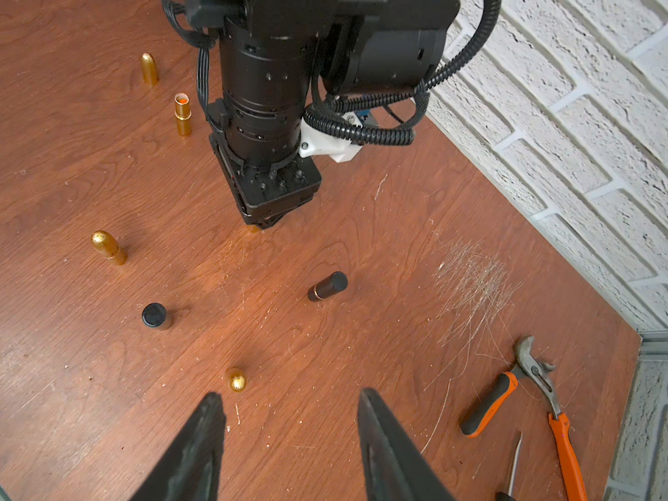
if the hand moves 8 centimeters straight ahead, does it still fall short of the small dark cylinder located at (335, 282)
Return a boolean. true
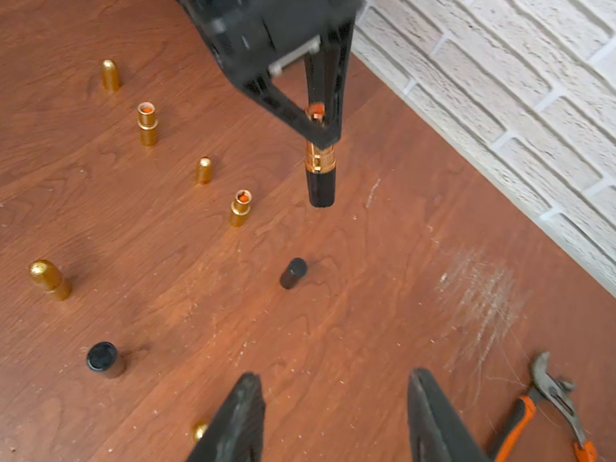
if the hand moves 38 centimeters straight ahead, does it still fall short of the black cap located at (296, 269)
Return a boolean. false
